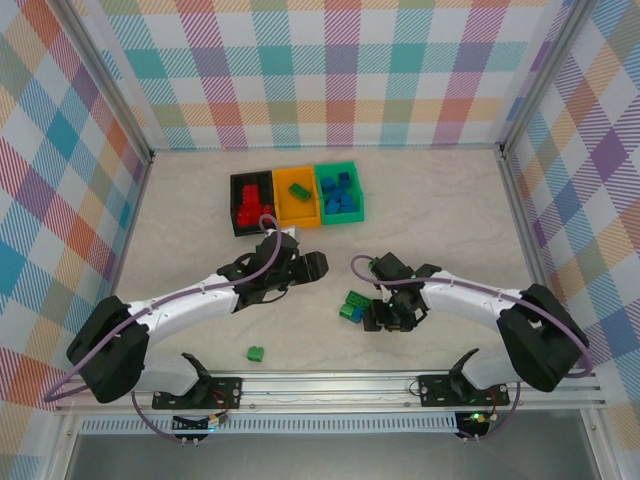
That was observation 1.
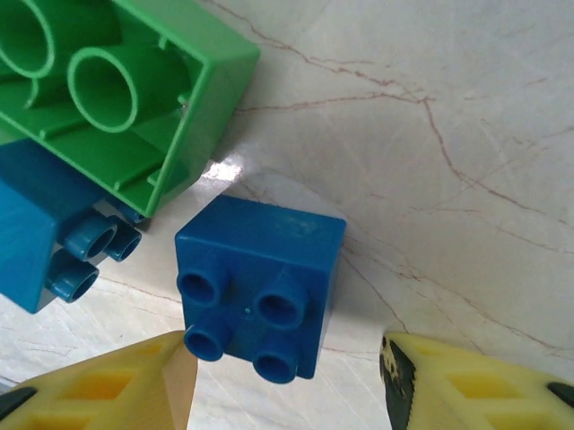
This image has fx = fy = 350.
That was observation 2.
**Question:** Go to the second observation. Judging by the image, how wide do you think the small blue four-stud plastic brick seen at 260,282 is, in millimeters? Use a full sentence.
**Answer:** A gripper closing on the small blue four-stud plastic brick seen at 260,282 needs an opening of about 29 mm.

